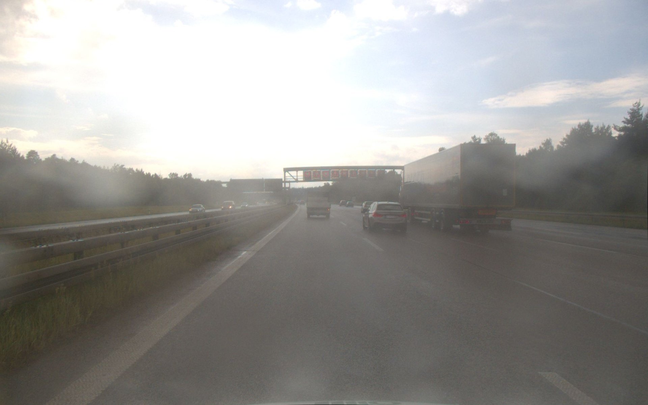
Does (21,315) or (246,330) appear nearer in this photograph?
(21,315)

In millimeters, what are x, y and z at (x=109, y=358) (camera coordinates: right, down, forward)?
(-2166, 1499, 5361)

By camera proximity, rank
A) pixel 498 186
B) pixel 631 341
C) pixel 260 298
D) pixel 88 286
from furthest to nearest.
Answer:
pixel 498 186 → pixel 260 298 → pixel 88 286 → pixel 631 341

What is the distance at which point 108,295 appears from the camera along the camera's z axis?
7.63 meters

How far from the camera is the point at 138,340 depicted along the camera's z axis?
6.06 m

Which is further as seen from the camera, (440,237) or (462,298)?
(440,237)

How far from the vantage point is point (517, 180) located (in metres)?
23.8

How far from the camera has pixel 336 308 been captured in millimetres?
7921

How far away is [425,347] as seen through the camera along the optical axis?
18.8 feet

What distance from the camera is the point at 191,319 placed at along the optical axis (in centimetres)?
714

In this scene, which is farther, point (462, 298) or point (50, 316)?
point (462, 298)

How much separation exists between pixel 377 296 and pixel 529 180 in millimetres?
17004

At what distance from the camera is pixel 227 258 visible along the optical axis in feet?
48.1

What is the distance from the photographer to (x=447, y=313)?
25.1 feet

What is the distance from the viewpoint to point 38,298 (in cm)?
622

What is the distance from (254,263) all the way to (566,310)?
24.8ft

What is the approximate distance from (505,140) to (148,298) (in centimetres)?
1895

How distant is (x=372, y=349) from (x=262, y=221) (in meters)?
27.9

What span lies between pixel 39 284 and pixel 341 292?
467 cm

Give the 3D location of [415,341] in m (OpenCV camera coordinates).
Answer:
(0.96, 1.51, 6.07)

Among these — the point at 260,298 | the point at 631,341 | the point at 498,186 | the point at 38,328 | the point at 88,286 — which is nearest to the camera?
the point at 38,328

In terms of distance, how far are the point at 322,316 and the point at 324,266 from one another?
543 cm

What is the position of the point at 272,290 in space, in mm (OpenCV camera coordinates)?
(-966, 1480, 9239)
